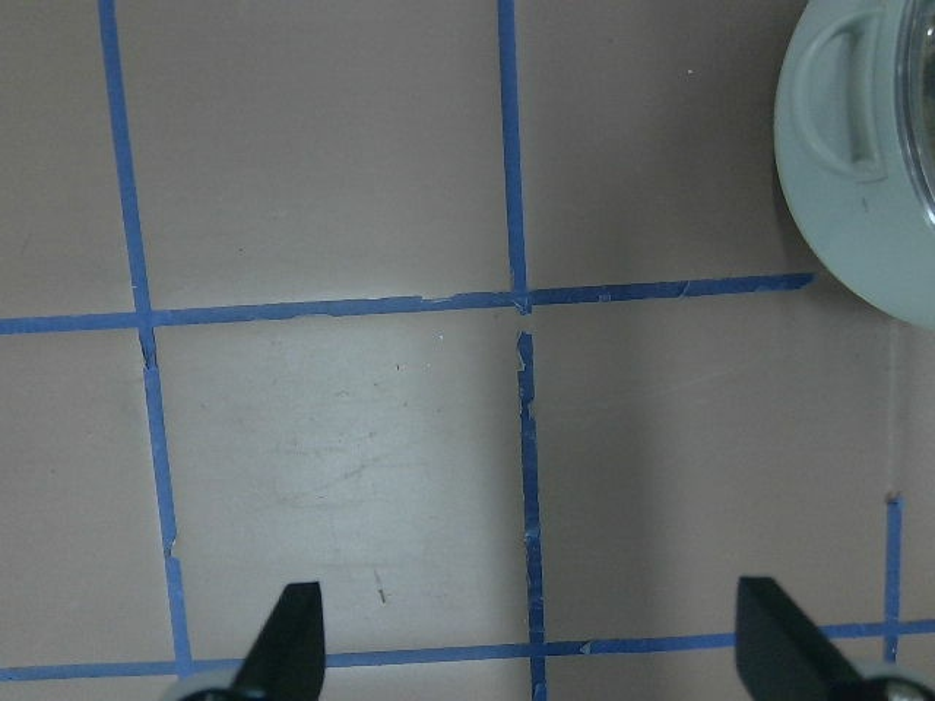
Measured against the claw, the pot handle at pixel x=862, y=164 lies right.
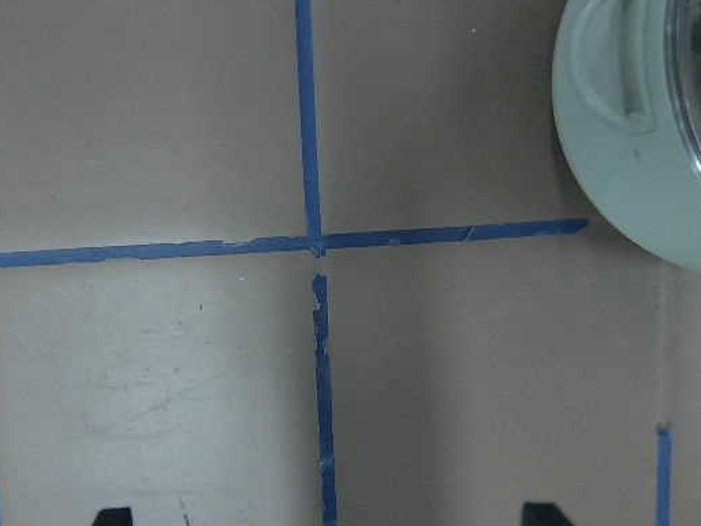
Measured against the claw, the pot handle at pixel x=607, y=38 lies right.
